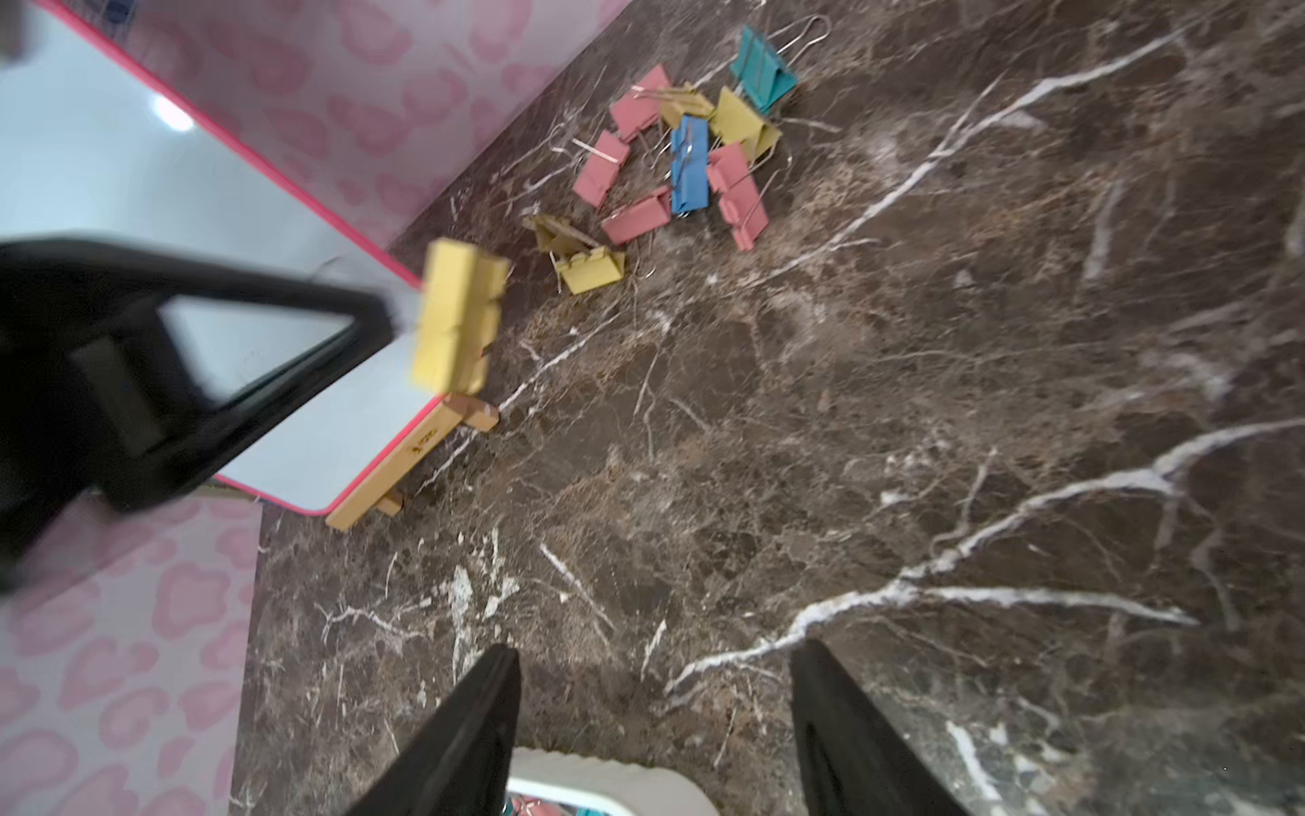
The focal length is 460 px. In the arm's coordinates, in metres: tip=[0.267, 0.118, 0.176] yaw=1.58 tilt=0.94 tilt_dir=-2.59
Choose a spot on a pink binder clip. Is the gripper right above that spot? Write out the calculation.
Pink binder clip: pixel (636, 219)
Where the gripper would land: (844, 609)
Gap right in the picture ≈ -0.111 m
Gap up in the picture ≈ 0.243 m
Picture right, in the arm's axes = (cos(yaw), sin(yaw)) = (cos(1.58), sin(1.58)) = (-0.009, 1.000)
Picture up, in the arm's axes = (-sin(yaw), cos(yaw)) = (-1.000, -0.009)
Move = gap right × picture right + gap up × picture up = -0.111 × (-0.009, 1.000) + 0.243 × (-1.000, -0.009) = (-0.242, -0.113) m
Goal = tip + move = (0.267, 0.118) + (-0.242, -0.113) = (0.025, 0.005) m
Distance to move = √((-0.242)² + (-0.113)²) = 0.267 m
Lined up (within 0.02 m)? 0.267 ≥ 0.02, so no
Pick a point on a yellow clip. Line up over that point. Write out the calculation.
Yellow clip: pixel (464, 287)
Where the gripper would land: (844, 609)
Gap right in the picture ≈ -0.086 m
Gap up in the picture ≈ 0.113 m
Picture right, in the arm's axes = (cos(yaw), sin(yaw)) = (cos(1.58), sin(1.58)) = (-0.009, 1.000)
Picture up, in the arm's axes = (-sin(yaw), cos(yaw)) = (-1.000, -0.009)
Move = gap right × picture right + gap up × picture up = -0.086 × (-0.009, 1.000) + 0.113 × (-1.000, -0.009) = (-0.112, -0.087) m
Goal = tip + move = (0.267, 0.118) + (-0.112, -0.087) = (0.155, 0.031) m
Distance to move = √((-0.112)² + (-0.087)²) = 0.142 m
Lined up already (within 0.02 m)? 0.142 ≥ 0.02, so no
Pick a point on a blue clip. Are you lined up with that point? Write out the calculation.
Blue clip: pixel (690, 143)
Where the gripper would land: (844, 609)
Gap right in the picture ≈ -0.060 m
Gap up in the picture ≈ 0.273 m
Picture right, in the arm's axes = (cos(yaw), sin(yaw)) = (cos(1.58), sin(1.58)) = (-0.009, 1.000)
Picture up, in the arm's axes = (-sin(yaw), cos(yaw)) = (-1.000, -0.009)
Move = gap right × picture right + gap up × picture up = -0.060 × (-0.009, 1.000) + 0.273 × (-1.000, -0.009) = (-0.272, -0.062) m
Goal = tip + move = (0.267, 0.118) + (-0.272, -0.062) = (-0.005, 0.056) m
Distance to move = √((-0.272)² + (-0.062)²) = 0.279 m
Lined up (within 0.02 m)? 0.279 ≥ 0.02, so no
